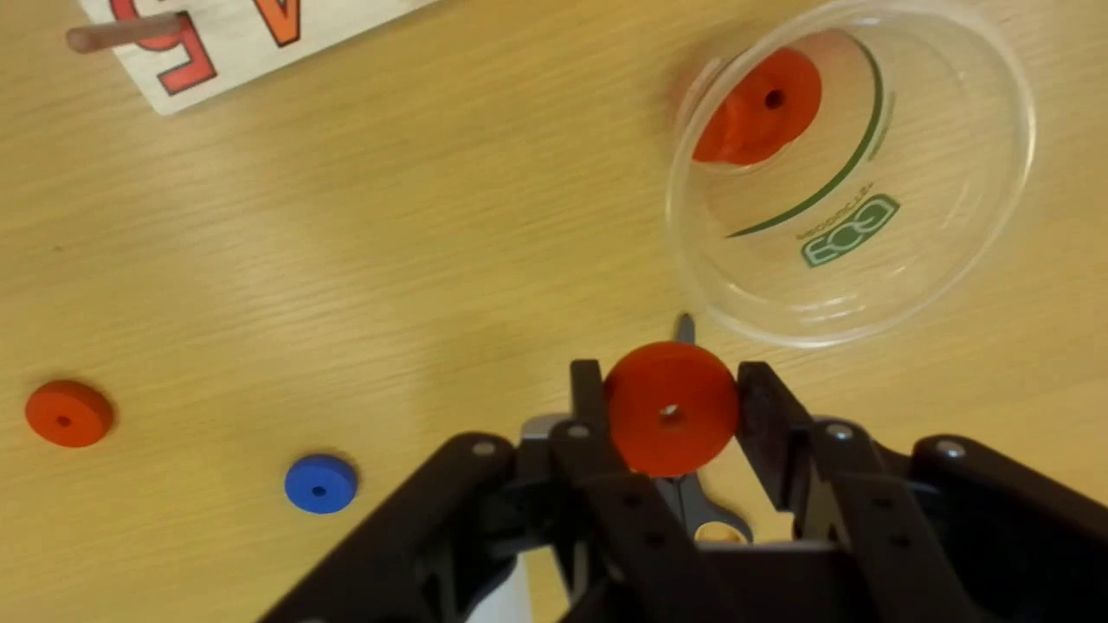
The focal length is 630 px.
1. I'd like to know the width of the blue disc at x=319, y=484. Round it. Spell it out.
Four centimetres.
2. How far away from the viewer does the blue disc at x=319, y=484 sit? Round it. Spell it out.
Thirty-five centimetres.
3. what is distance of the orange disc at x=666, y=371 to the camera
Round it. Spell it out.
Sixteen centimetres.
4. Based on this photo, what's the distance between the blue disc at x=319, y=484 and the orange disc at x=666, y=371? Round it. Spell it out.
Twenty-six centimetres.
